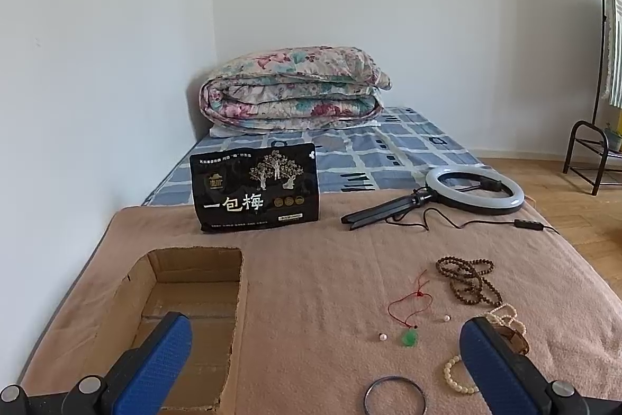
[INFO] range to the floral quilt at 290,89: 116.7cm
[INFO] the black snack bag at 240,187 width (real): 15.0cm
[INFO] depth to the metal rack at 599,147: 143.8cm
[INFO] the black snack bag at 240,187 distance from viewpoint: 58.5cm
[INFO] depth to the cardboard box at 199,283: 47.8cm
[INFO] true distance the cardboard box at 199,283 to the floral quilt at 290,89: 91.9cm
